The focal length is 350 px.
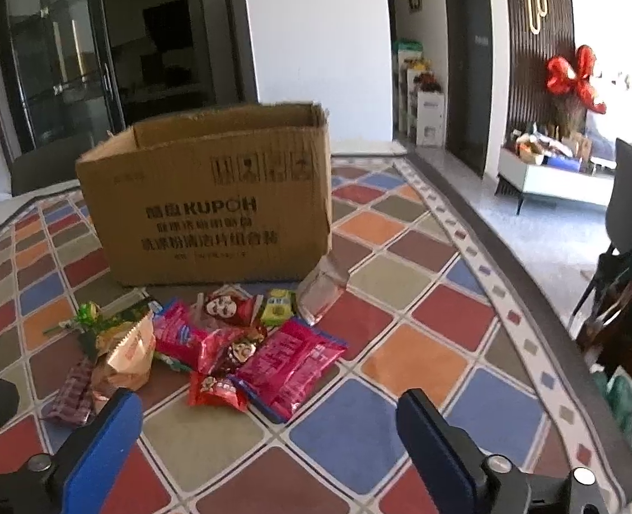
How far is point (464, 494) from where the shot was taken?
0.193 ft

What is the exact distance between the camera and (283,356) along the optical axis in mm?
236

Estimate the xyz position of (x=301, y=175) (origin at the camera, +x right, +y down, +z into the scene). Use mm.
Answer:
(-11, -65, 272)

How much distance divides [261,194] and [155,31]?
3.654m

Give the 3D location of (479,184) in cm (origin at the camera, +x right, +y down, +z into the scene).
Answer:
(135.4, -61.2, 258.7)

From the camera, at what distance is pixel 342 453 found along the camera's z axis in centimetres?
18.8

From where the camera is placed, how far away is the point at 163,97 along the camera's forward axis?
9.878 ft

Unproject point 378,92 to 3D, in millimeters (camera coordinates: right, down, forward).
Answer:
(297, -736, 1409)

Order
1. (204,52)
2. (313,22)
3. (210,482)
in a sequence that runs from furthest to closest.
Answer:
1. (204,52)
2. (313,22)
3. (210,482)

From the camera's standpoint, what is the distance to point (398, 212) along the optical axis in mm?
462

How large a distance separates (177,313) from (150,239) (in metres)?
0.089

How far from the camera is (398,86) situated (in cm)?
359.4

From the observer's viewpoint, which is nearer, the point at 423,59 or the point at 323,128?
the point at 323,128

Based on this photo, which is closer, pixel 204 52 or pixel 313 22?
pixel 313 22

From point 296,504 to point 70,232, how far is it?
544 millimetres

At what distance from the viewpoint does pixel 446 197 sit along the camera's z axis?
1.673ft

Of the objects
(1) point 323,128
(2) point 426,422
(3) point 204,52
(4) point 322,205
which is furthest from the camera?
(3) point 204,52

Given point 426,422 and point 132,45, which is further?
point 132,45

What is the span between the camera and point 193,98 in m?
3.062

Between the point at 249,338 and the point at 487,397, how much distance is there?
18.7 centimetres

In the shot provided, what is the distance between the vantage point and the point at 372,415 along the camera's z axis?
8.33 inches

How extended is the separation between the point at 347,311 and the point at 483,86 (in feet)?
10.065

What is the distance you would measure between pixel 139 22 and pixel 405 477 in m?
3.964
